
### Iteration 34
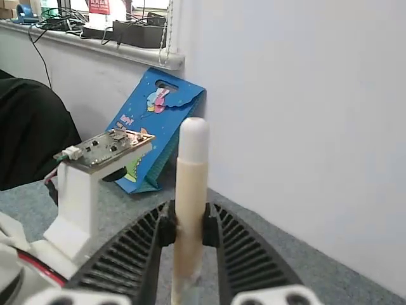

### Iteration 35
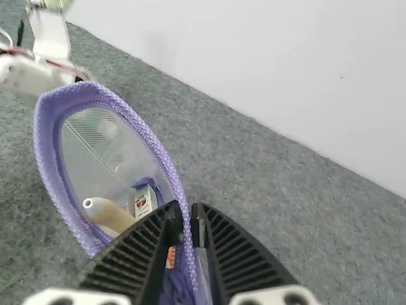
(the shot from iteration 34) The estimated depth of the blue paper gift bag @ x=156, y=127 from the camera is 0.60 meters.

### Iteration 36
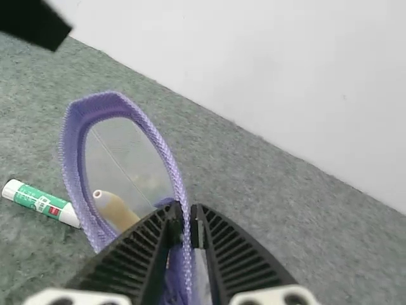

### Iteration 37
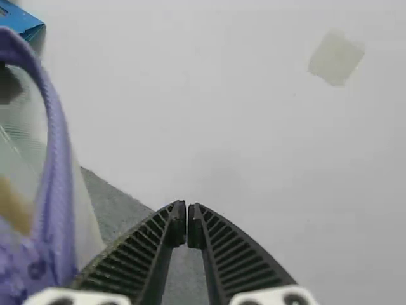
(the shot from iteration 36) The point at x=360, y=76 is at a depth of 0.39 meters.

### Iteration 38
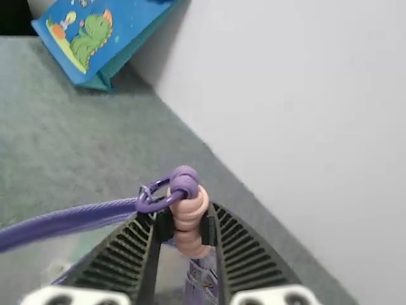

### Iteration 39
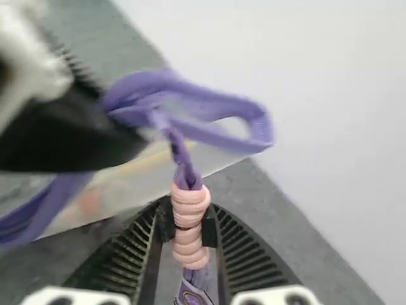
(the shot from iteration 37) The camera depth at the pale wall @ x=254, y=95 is 0.43 meters.
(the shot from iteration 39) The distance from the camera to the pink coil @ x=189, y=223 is 0.12 meters.
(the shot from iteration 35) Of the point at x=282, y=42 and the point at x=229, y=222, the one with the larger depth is the point at x=282, y=42.
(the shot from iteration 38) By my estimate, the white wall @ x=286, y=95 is 0.43 meters from the camera.
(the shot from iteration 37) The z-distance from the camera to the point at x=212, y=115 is 0.46 meters.
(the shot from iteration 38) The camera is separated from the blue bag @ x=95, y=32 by 0.51 meters.
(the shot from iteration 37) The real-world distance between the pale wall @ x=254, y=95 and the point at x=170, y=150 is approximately 0.17 meters.
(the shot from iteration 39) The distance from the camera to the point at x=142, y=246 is 0.10 meters.
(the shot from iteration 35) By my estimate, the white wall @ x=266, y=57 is 0.40 meters from the camera.
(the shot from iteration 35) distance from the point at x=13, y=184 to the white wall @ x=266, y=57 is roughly 0.34 meters
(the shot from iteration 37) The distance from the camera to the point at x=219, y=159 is 0.47 meters.
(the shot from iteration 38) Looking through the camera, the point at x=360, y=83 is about 0.37 meters away.
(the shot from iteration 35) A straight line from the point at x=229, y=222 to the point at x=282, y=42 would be 0.33 meters long.
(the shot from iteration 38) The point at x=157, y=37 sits 0.56 meters from the camera.
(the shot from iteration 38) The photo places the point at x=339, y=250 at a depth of 0.44 meters.
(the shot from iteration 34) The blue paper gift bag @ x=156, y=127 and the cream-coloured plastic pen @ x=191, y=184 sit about 0.50 meters from each other.
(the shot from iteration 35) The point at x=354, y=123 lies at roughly 0.42 meters from the camera.
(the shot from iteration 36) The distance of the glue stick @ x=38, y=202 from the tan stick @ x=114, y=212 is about 0.17 meters.
